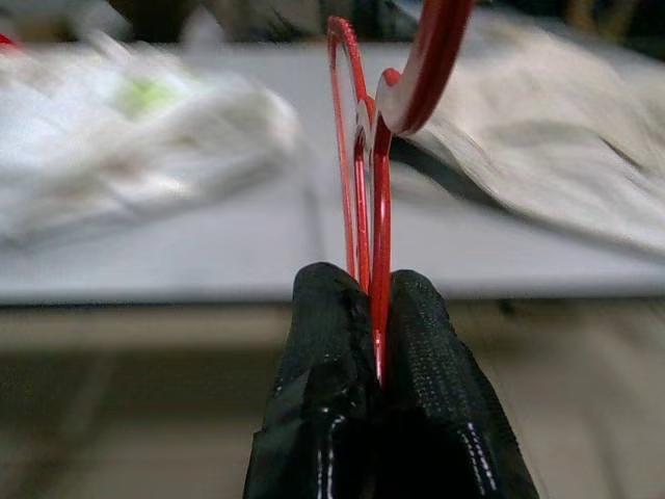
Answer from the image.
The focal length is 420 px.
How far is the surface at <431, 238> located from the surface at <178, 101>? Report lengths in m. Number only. 0.238
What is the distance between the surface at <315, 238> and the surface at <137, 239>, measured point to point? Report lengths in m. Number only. 0.131
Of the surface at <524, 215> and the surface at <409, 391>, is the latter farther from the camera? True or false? False
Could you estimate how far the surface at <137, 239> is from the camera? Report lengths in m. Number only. 0.305
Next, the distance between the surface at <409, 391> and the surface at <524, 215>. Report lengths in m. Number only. 0.331
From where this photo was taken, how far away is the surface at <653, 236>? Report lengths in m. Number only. 0.334
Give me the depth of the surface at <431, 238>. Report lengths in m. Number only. 0.333
